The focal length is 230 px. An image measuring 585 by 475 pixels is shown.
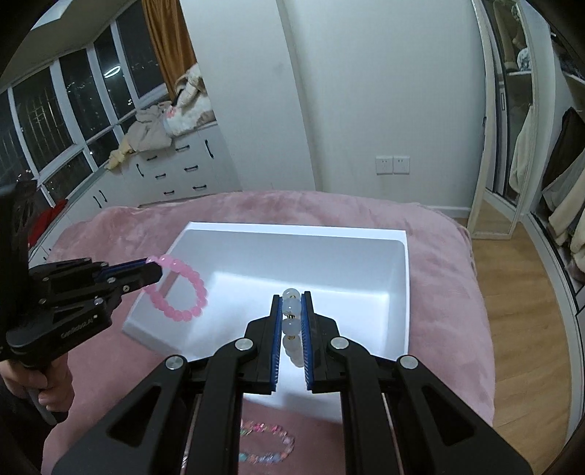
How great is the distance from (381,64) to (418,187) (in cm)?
64.9

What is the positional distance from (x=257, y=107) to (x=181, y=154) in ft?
2.886

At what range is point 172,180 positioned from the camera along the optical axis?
5.174 feet

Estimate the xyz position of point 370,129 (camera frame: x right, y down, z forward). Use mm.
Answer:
(356, -515, 882)

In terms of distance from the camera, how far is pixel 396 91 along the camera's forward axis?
2.350 ft

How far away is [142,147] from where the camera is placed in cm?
128.0

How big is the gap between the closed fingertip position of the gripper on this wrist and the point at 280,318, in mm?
33

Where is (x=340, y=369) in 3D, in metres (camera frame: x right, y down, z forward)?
(0.016, 0.042, 0.064)

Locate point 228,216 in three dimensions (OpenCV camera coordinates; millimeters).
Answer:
(-130, -54, 448)

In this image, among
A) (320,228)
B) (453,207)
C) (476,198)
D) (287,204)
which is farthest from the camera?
(453,207)

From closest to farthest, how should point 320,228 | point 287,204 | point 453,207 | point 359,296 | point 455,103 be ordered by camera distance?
1. point 320,228
2. point 359,296
3. point 287,204
4. point 455,103
5. point 453,207

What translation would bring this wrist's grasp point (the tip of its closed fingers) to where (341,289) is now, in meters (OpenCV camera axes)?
(0.065, 0.025, 0.160)

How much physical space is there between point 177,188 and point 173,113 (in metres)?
0.650

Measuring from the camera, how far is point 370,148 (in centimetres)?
95.0

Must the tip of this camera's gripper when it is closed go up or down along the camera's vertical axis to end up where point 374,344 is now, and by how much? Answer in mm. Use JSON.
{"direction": "down", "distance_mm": 81}

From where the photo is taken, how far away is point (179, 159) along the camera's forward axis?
4.639 ft

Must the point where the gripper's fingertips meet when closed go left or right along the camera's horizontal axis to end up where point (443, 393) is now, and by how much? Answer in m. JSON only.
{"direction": "right", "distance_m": 0.043}

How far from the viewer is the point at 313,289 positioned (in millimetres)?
302

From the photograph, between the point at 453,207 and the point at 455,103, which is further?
the point at 453,207

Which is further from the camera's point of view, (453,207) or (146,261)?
(453,207)

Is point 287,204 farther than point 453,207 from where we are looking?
No

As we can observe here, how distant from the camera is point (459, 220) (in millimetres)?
1040

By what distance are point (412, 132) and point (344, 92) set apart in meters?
0.356

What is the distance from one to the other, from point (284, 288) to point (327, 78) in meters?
0.887

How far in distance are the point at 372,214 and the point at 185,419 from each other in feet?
1.252

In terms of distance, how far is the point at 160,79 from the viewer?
4.720 ft

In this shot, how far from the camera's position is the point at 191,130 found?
48.63 inches
